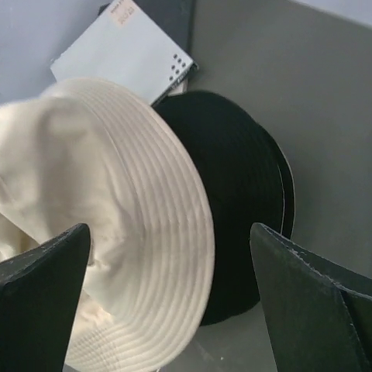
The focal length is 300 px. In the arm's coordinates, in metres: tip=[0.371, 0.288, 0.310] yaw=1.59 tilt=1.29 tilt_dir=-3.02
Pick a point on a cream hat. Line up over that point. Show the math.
Cream hat: at (84, 193)
Going straight down, the gripper lands at: (204, 255)
Offset right in the picture: about -0.071 m
Offset up in the picture: about 0.037 m
Picture right, in the arm's axes = (cos(yaw), sin(yaw)) = (cos(1.59), sin(1.59)) = (-0.019, 1.000)
Picture up, in the arm's axes = (-sin(yaw), cos(yaw)) = (-1.000, -0.019)
Move = offset right * picture right + offset up * picture up = -0.071 * (-0.019, 1.000) + 0.037 * (-1.000, -0.019) = (-0.036, -0.072) m
New position = tip + move = (0.371, 0.288) + (-0.036, -0.072) = (0.335, 0.216) m
Length of the move = sqrt((-0.036)^2 + (-0.072)^2) = 0.080 m
Lined up to begin with (within 0.02 m)? 0.080 >= 0.02, so no
